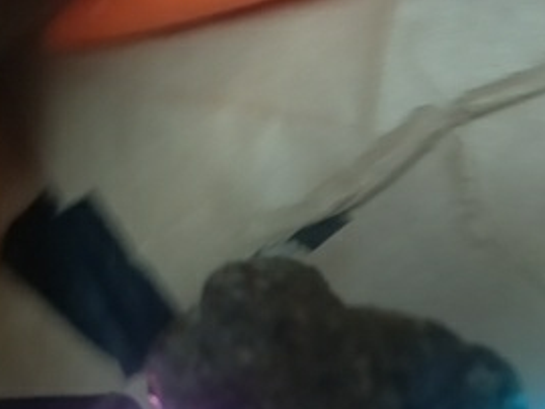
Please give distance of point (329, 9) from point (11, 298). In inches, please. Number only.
5
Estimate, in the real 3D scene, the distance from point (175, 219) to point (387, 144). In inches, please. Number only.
2
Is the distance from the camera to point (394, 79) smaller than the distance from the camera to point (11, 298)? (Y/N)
Y.
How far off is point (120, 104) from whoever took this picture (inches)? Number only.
7
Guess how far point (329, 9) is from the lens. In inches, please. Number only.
6
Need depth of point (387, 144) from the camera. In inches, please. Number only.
6
